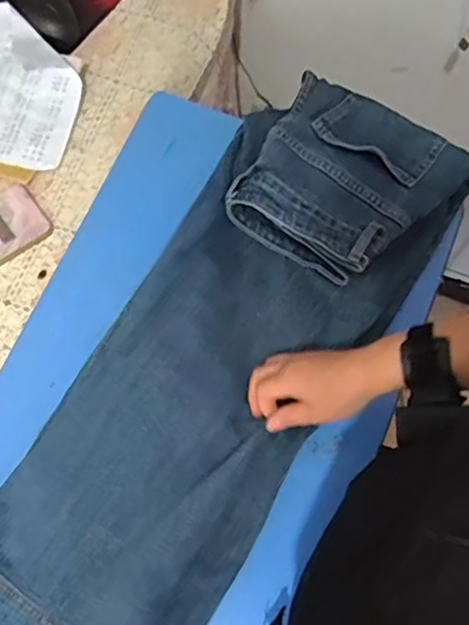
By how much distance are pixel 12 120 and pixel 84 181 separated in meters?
0.119

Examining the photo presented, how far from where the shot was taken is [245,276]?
2.093ft

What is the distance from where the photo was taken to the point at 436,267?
2.194 feet

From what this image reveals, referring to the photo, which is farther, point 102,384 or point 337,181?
point 337,181

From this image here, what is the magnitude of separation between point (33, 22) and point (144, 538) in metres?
0.653

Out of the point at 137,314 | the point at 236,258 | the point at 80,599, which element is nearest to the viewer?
the point at 80,599

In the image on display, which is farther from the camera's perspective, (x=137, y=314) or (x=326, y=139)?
(x=326, y=139)

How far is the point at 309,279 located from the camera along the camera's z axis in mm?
648

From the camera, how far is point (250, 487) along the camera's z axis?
551 millimetres

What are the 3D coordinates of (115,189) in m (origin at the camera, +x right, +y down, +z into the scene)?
(-0.144, -0.145, 0.741)

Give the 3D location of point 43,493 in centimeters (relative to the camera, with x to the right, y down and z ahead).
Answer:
(-18.0, 17.0, 52.9)

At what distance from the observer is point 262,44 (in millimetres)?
1080

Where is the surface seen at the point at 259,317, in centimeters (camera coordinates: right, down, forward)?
(2.7, 0.7, 61.5)

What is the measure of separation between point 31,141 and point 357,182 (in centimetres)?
39.4

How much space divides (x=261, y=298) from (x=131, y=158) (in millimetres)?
262

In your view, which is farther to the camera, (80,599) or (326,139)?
(326,139)

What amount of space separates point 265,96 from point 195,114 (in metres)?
0.460

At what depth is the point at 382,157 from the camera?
0.663m

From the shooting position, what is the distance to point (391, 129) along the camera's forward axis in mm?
694

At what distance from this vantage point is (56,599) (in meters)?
0.500

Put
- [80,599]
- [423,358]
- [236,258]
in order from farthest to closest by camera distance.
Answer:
[236,258] > [80,599] > [423,358]

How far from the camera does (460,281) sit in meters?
1.434

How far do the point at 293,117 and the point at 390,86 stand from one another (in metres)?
0.424
